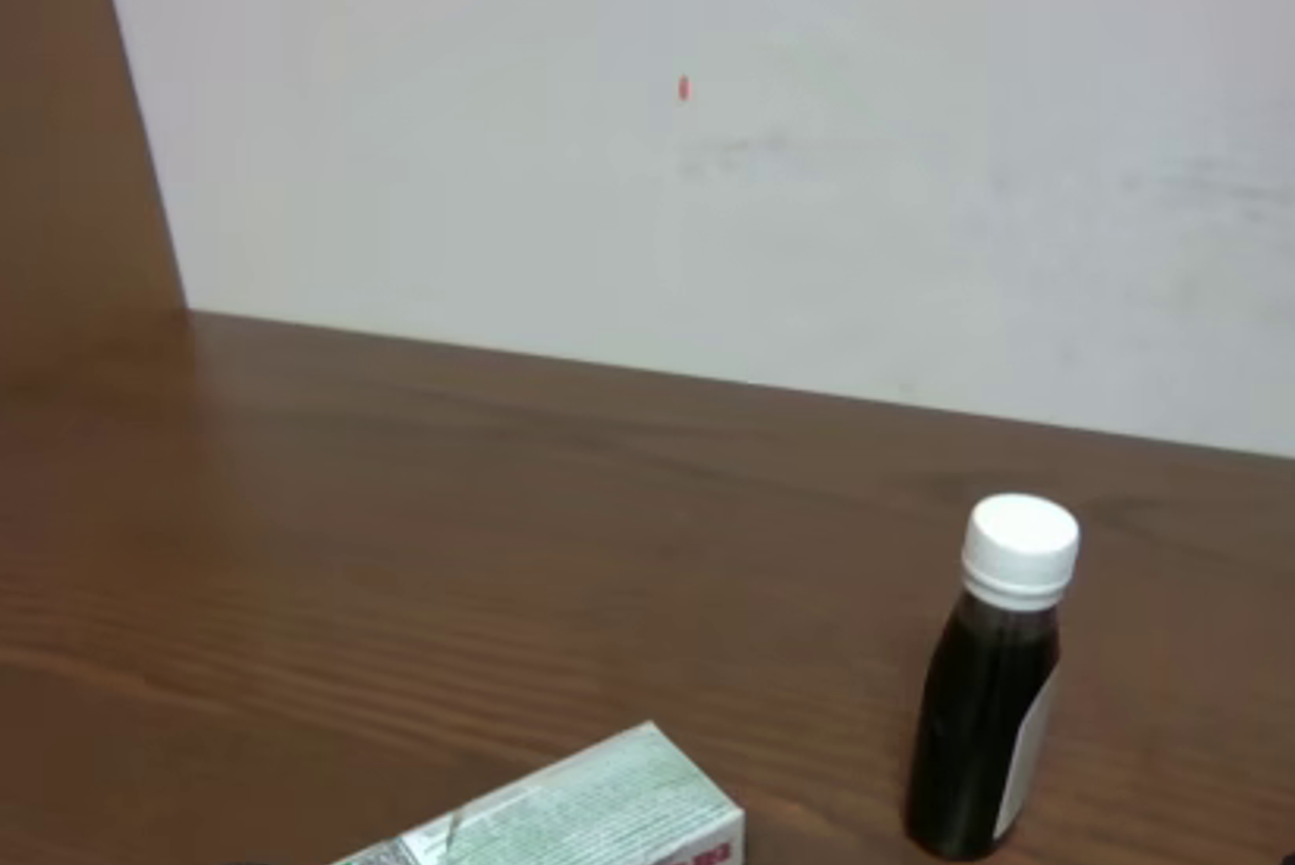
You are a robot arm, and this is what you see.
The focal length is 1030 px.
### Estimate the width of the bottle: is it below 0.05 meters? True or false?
True.

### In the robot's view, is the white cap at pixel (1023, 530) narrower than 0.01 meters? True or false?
False.

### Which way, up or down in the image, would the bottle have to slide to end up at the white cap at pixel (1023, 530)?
Up.

